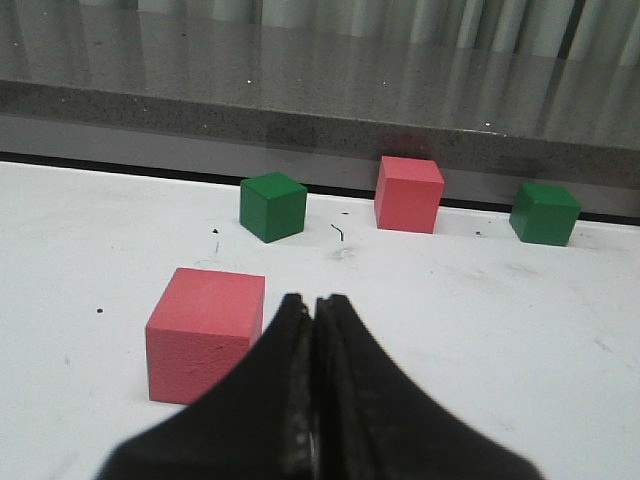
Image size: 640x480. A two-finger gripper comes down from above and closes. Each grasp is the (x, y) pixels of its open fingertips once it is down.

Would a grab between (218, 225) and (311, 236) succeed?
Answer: No

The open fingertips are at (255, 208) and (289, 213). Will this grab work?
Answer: No

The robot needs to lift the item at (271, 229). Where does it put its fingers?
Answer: [[229, 205], [315, 216]]

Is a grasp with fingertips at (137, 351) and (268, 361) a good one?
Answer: Yes

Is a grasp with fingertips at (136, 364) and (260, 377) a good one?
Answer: Yes

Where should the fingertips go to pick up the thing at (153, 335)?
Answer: [[133, 344], [278, 345]]

